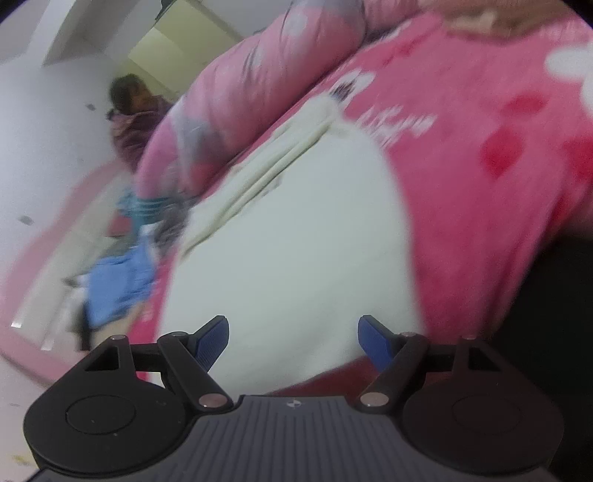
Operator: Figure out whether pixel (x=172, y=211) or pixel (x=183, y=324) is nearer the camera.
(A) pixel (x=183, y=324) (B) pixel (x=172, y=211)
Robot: (A) pixel (x=183, y=324)
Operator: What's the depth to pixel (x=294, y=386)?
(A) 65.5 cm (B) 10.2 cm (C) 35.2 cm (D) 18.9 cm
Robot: (D) 18.9 cm
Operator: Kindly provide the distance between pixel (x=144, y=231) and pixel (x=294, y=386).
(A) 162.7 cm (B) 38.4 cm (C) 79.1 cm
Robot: (C) 79.1 cm
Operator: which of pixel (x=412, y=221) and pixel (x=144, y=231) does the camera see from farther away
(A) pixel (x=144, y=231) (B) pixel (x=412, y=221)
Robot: (A) pixel (x=144, y=231)
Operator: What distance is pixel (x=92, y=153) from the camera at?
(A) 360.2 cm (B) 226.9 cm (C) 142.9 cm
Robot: (C) 142.9 cm
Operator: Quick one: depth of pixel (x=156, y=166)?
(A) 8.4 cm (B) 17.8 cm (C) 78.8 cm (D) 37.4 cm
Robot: (C) 78.8 cm
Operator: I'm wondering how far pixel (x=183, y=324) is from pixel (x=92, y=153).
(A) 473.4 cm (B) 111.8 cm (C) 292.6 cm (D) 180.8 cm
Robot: (D) 180.8 cm
